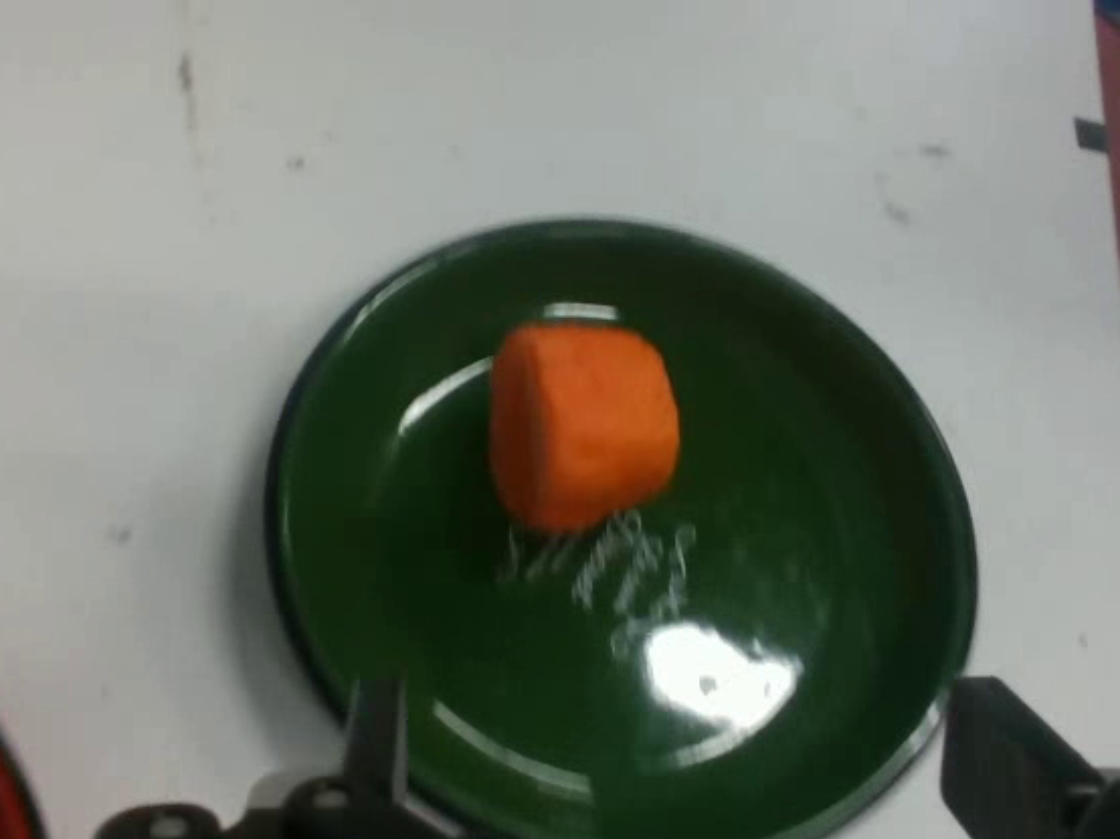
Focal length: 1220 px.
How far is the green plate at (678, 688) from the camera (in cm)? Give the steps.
True span ≈ 22.1 cm
Edges: (281, 418), (960, 669)
Span in pixels = sqrt((960 - 281)^2 + (669 - 418)^2) = 724 px
Distance = focal length * true span / span in pixels = 1220 * 22.1 / 724 = 37.2 cm
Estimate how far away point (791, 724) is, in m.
0.375
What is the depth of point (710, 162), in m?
0.482
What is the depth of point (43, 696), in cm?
36.2
